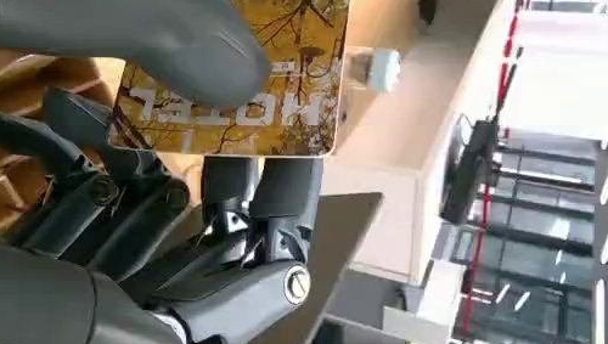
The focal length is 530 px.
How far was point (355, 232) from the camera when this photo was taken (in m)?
0.48

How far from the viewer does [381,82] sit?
0.75 metres

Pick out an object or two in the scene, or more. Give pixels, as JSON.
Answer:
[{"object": "card", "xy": [254, 18]}]

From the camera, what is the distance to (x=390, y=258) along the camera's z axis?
824mm

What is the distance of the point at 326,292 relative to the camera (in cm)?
42.4

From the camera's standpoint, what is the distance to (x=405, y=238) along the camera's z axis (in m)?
0.80

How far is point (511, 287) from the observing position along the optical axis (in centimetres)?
545.8

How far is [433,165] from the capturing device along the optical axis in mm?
770
